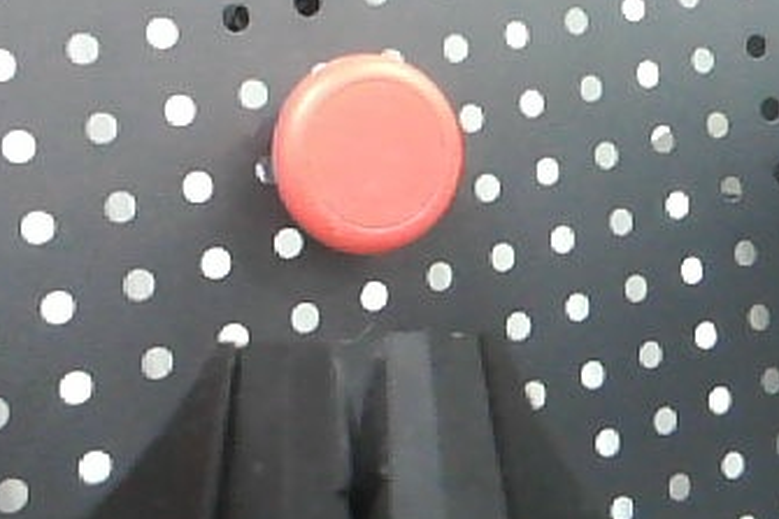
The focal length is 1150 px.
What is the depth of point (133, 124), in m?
0.224
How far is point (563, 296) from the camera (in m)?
0.256
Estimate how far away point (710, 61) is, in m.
0.272
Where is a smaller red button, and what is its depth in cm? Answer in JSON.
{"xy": [368, 154], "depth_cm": 22.1}
